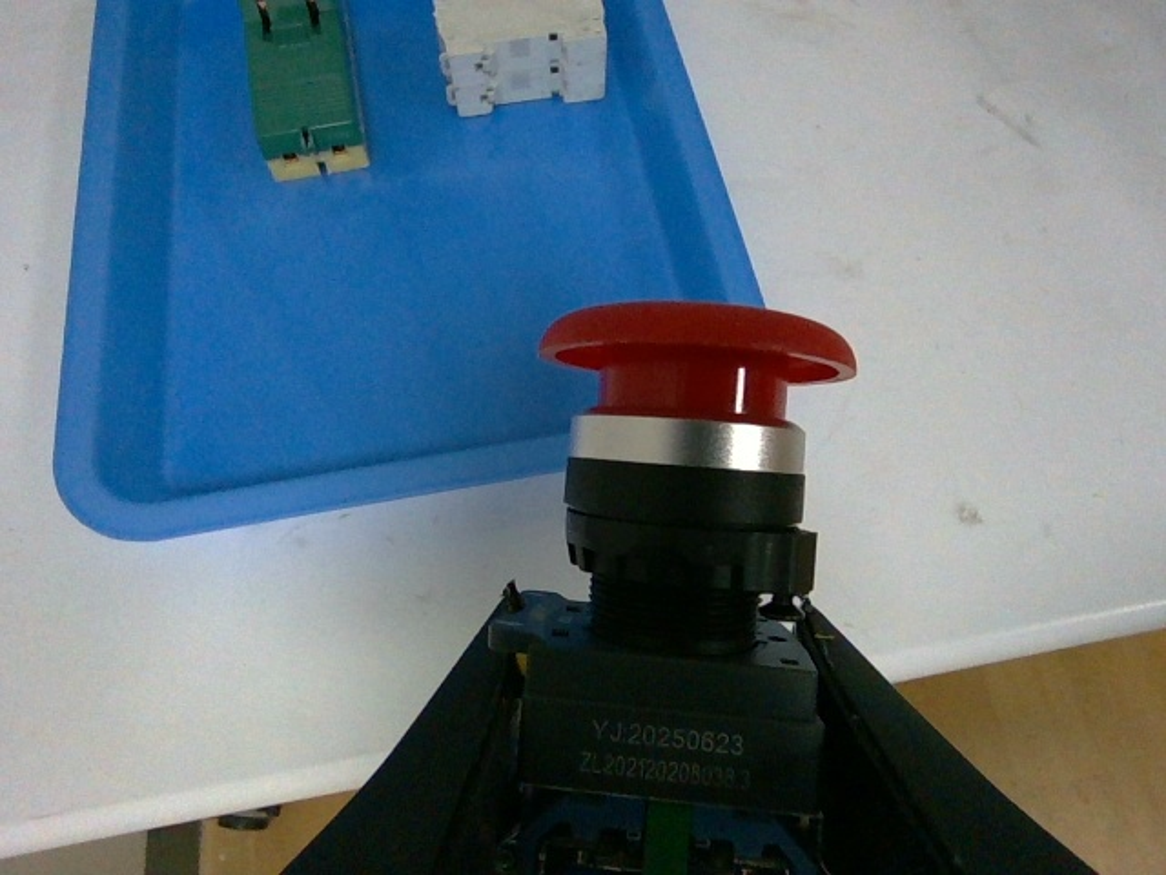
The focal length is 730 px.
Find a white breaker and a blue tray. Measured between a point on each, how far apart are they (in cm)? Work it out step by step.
White breaker: at (507, 50), depth ≈ 32.4 cm
Blue tray: at (297, 347), depth ≈ 30.1 cm
Gap in the image plane ≈ 16.1 cm
Depth gap = 32.4 - 30.1 = 2.3 cm
Total distance = √(gap in the image plane² + depth gap²) = √(16.1² + 2.3²) = 16.3 cm
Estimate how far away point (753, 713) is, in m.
0.07
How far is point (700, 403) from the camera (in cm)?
8.1
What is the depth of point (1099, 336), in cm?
31.5
